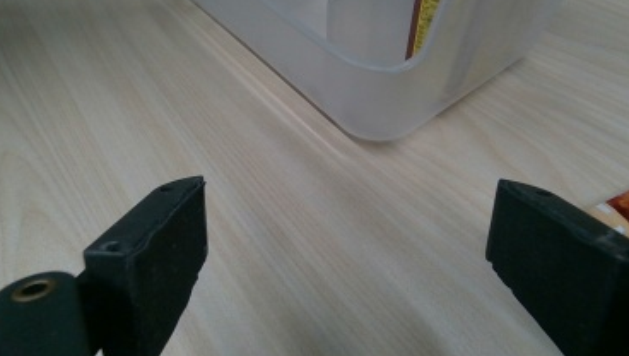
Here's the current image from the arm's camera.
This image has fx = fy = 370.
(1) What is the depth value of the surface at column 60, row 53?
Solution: ~8.9 inches
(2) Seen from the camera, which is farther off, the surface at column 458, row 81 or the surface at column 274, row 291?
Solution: The surface at column 458, row 81
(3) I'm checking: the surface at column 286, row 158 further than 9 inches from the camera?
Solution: No
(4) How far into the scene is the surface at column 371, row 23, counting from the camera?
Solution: ~6.2 inches
